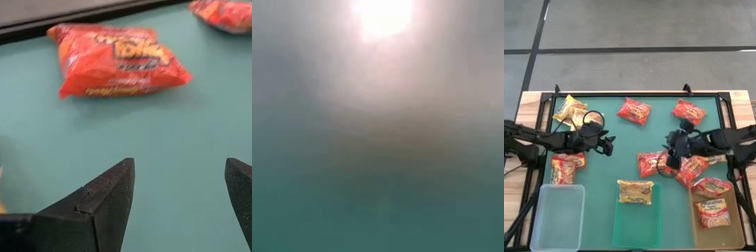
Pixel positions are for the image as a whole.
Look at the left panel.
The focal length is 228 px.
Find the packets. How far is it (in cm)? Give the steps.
Location: (115, 59)
Endpoints: (58, 61), (175, 56)
Size in pixels = sqrt((175 - 58)^2 + (61 - 56)^2) = 117 px
Actual size: about 13.7 cm
Depth = focal length * actual size / size in pixels = 228 * 13.7 / 117 = 26.7 cm
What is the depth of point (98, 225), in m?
0.06
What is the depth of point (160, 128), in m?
0.26
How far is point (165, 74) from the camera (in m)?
0.26
